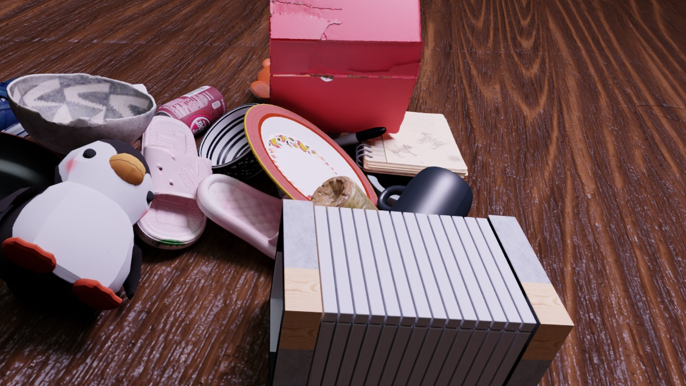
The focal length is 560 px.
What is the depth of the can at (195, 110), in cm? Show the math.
Opposite edges: (156, 114), (212, 86)
Physical size across the line of sight ≈ 9.9 cm
Apparent size = sqrt((212 - 156)^2 + (114 - 86)^2) = 63 px
Depth = focal length * physical size / apparent size = 560 * 9.9 / 63 = 88.0 cm
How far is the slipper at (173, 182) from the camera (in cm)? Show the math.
Opposite edges: (177, 119), (168, 249)
Physical size across the line of sight ≈ 17.0 cm
Apparent size = sqrt((177 - 168)^2 + (249 - 119)^2) = 130 px
Depth = focal length * physical size / apparent size = 560 * 17.0 / 130 = 73.2 cm
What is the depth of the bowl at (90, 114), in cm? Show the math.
Opposite edges: (10, 107), (156, 107)
Physical size across the line of sight ≈ 19.1 cm
Apparent size = 156 - 10 = 146 px
Depth = focal length * physical size / apparent size = 560 * 19.1 / 146 = 73.3 cm
